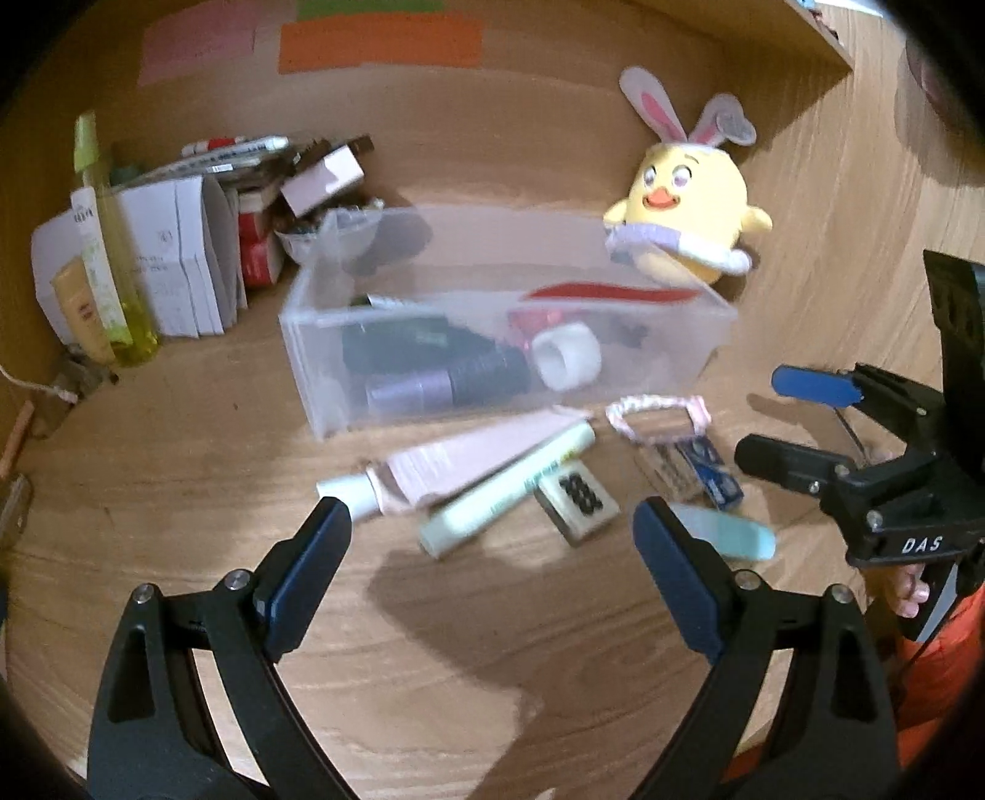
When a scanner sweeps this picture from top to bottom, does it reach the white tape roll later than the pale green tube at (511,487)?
no
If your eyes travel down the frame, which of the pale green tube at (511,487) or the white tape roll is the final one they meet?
the pale green tube
